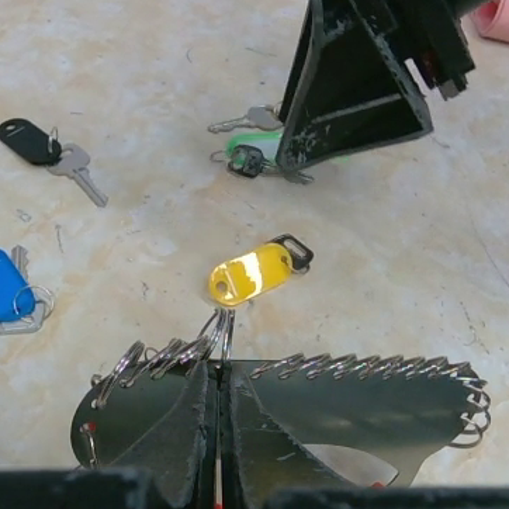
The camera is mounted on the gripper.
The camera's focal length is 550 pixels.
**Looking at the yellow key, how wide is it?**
~2.2 cm

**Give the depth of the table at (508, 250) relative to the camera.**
~32.1 cm

